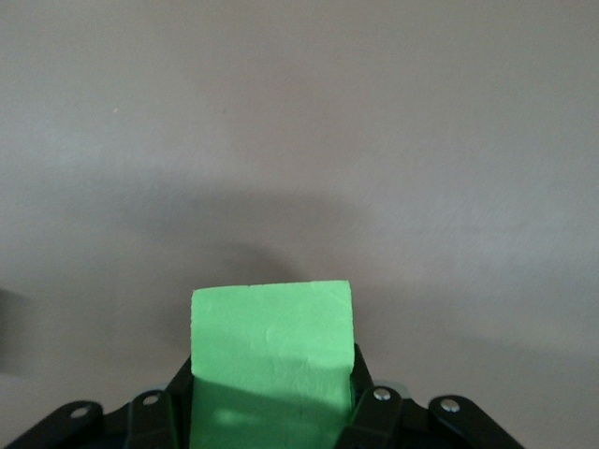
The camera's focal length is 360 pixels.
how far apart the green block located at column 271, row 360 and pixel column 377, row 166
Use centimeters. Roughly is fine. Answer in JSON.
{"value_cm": 16}
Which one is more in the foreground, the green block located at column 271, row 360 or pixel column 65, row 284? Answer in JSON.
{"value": "green block located at column 271, row 360"}
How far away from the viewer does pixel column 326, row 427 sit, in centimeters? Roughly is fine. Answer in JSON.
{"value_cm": 11}
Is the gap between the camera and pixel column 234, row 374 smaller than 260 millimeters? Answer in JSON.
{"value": true}
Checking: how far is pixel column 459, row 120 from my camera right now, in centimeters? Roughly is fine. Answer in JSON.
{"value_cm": 23}
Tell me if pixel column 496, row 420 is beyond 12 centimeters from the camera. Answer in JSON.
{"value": true}
